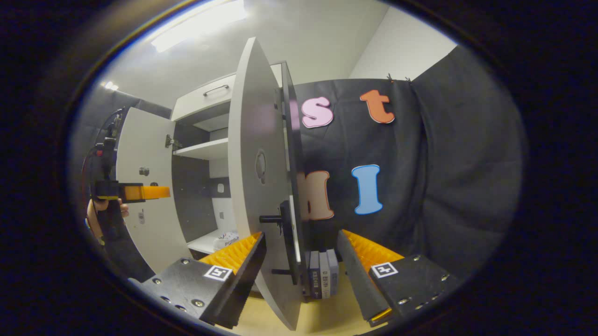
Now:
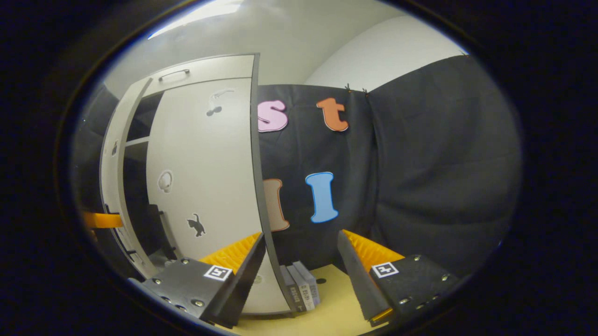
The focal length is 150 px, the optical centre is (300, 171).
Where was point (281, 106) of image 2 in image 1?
[325, 102]
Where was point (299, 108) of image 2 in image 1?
[343, 103]
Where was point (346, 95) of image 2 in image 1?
[389, 85]
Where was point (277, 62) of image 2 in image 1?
[317, 56]
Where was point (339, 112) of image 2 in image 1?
[384, 103]
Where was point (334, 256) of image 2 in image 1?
hidden
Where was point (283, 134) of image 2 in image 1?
[330, 128]
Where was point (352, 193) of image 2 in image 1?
[398, 188]
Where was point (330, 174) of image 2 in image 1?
[376, 167]
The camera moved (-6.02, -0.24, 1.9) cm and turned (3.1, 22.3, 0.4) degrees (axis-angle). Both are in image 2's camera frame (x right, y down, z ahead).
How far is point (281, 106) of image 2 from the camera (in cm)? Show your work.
Same point in image 1: (325, 102)
Lens distortion: too large to triangulate
Estimated depth ~ 82.1 cm
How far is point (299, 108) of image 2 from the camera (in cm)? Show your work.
Same point in image 1: (343, 103)
Lens distortion: too large to triangulate
Estimated depth ~ 83.9 cm
